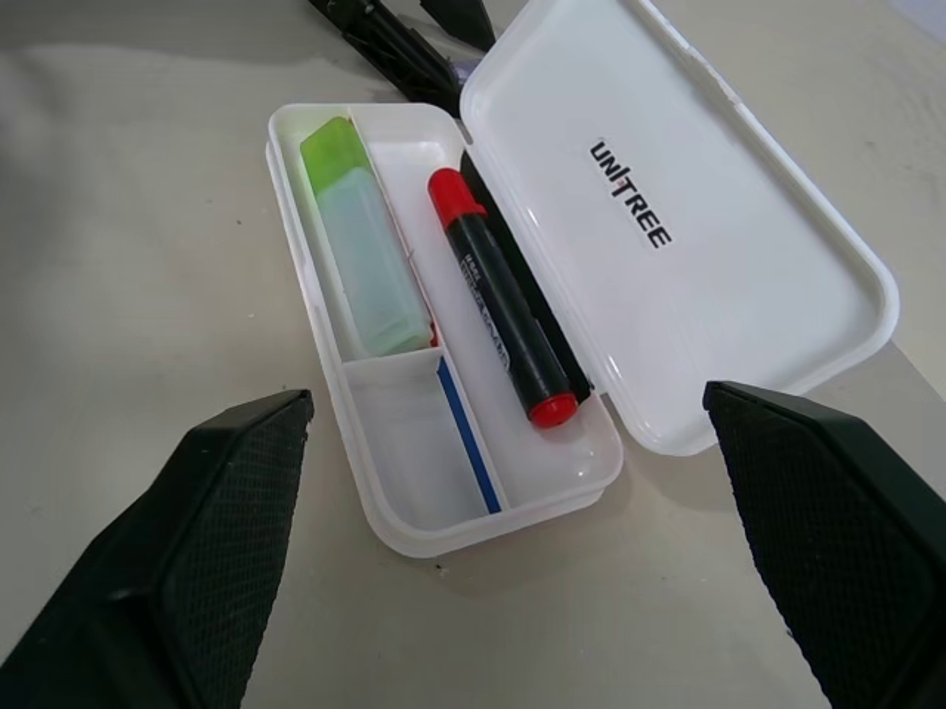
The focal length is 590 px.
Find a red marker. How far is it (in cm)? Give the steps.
Location: (534, 368)
Opposite edges: (479, 307), (519, 288)
Size in pixels = √((519 - 479)² + (307 - 288)²) = 44 px
Actual size ≈ 1.6 cm
Depth = focal length × actual size / size in pixels = 590 × 1.6 / 44 = 21.5 cm
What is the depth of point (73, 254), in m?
0.20
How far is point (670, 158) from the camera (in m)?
0.21
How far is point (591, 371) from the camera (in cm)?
20.7
